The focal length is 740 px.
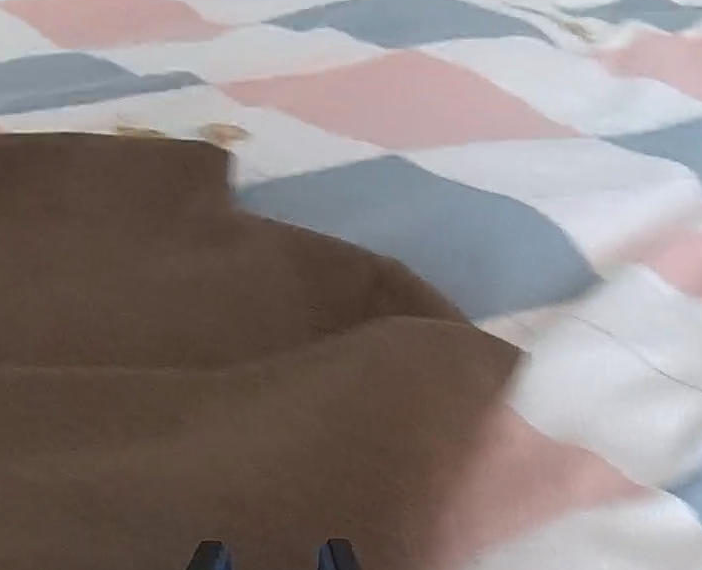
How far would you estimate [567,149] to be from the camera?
41.5 cm

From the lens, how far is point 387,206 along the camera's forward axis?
0.356 m

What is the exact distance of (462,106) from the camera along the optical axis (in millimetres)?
441

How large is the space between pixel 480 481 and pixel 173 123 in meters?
0.278

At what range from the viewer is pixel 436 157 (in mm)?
392

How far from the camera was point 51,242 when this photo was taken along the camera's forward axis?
1.024ft

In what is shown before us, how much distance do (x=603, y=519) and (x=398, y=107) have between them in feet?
0.920

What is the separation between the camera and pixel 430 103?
17.30 inches

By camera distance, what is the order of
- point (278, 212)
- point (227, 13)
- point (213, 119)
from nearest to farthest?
point (278, 212) → point (213, 119) → point (227, 13)

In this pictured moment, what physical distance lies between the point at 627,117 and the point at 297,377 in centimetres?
32.7

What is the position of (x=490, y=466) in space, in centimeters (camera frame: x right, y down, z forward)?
(4.8, 6.0, 24.2)

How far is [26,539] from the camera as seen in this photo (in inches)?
7.59

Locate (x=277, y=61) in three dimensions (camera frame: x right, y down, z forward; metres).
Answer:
(-0.046, -0.151, 0.482)

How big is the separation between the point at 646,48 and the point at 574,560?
1.570ft

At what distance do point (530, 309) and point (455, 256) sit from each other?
0.042 metres

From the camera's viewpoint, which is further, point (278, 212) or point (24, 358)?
point (278, 212)

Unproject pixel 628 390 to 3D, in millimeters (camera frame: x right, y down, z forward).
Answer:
(109, 38, 275)

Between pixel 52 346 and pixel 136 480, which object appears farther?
pixel 52 346

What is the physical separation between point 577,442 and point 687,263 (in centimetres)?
13.8

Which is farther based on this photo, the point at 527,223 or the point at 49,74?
the point at 49,74

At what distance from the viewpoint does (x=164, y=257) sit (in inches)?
12.18

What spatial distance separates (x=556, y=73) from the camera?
1.623ft

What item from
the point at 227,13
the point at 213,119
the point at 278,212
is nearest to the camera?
the point at 278,212
